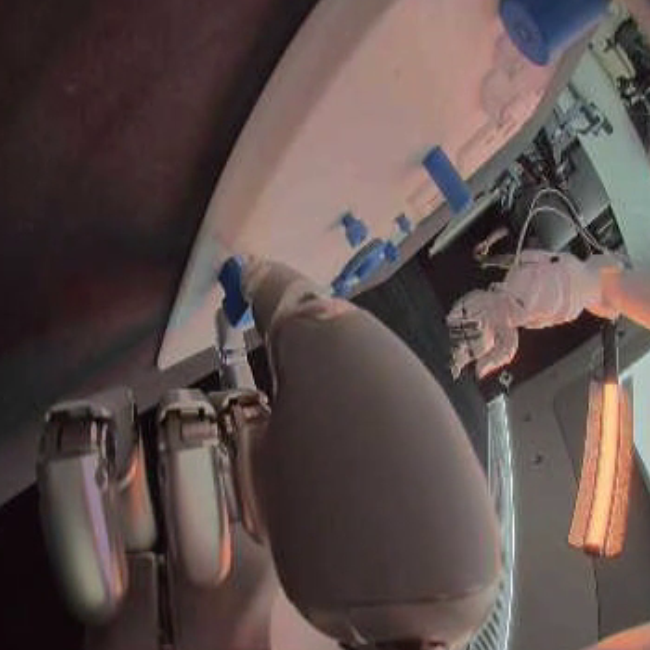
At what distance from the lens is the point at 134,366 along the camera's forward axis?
0.453 feet

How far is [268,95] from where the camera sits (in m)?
0.065

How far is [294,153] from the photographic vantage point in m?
0.080

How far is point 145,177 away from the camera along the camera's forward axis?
0.060 meters

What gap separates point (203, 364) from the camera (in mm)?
237

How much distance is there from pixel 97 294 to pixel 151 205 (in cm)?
4.0

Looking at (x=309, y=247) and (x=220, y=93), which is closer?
(x=220, y=93)

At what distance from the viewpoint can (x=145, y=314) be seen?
0.361 feet

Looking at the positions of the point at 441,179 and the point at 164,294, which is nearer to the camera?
the point at 164,294

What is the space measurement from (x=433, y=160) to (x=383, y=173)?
0.129ft

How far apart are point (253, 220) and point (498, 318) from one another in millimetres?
417

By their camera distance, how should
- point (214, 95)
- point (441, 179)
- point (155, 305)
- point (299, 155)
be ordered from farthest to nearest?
1. point (441, 179)
2. point (155, 305)
3. point (299, 155)
4. point (214, 95)

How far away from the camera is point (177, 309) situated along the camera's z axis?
120mm

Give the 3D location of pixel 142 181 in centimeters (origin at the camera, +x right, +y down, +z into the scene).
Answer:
(-5.4, -3.8, 6.0)

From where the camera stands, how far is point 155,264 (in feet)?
0.296

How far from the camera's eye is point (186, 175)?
0.071 metres

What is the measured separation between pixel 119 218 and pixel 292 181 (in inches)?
2.50

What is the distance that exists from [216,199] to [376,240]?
231 mm

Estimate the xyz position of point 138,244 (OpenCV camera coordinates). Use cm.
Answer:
(-6.8, -2.6, 7.6)

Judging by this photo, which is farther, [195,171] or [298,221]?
[298,221]

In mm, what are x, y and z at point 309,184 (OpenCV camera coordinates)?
(-6, -48, 103)

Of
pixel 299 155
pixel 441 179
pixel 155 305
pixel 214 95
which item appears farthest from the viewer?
pixel 441 179

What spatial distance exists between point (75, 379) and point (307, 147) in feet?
0.498
